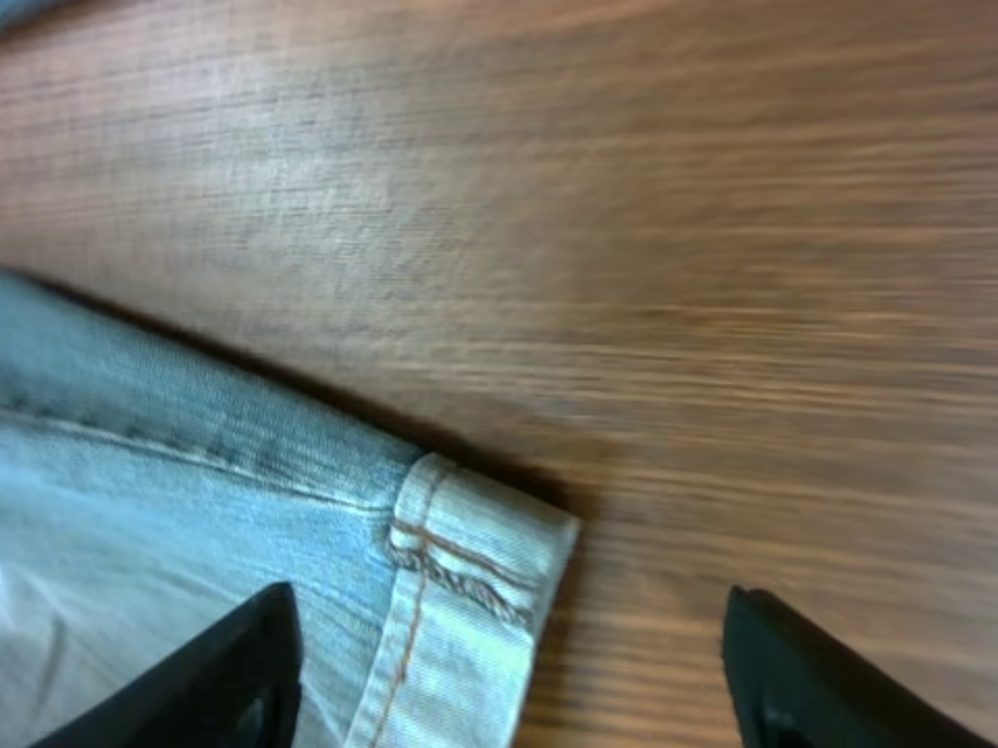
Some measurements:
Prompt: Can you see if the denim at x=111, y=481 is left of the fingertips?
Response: yes

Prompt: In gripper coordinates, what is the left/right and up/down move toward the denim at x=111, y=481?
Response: left: 10.9 cm; down: 2.7 cm

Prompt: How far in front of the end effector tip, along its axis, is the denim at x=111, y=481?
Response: approx. 7.4 cm

